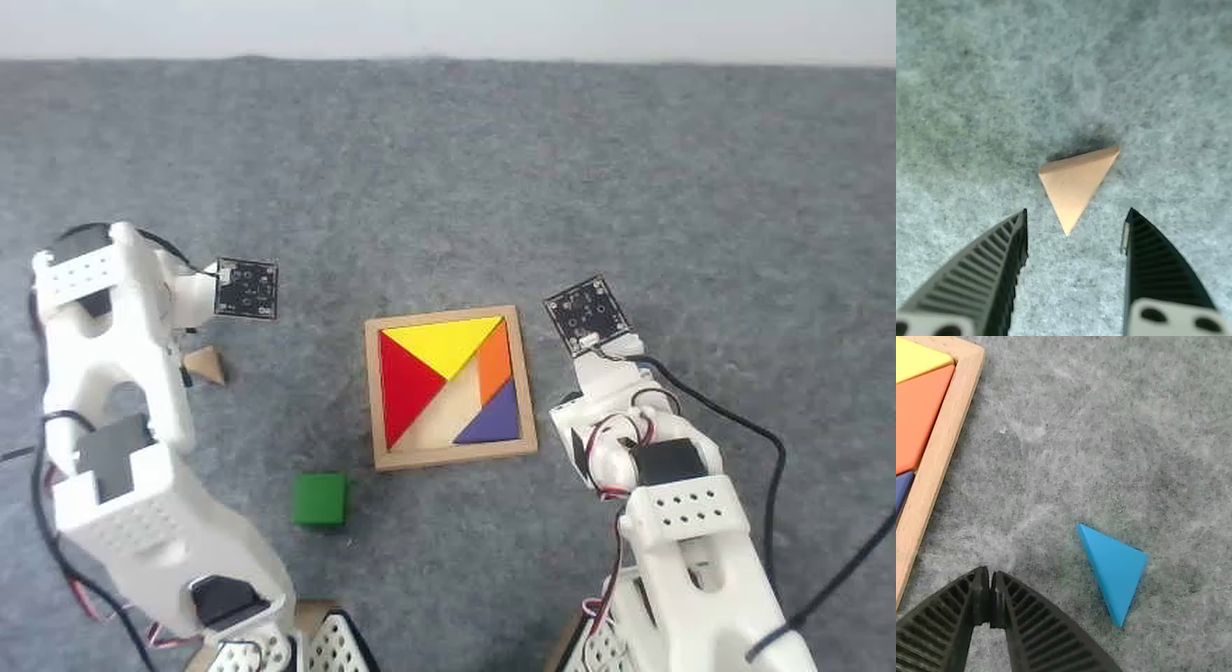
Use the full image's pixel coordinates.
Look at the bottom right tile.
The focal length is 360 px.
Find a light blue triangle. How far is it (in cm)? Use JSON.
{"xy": [1115, 567], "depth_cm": 16.0}
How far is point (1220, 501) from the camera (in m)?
0.177
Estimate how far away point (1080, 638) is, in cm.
9.5
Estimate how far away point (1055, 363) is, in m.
0.172
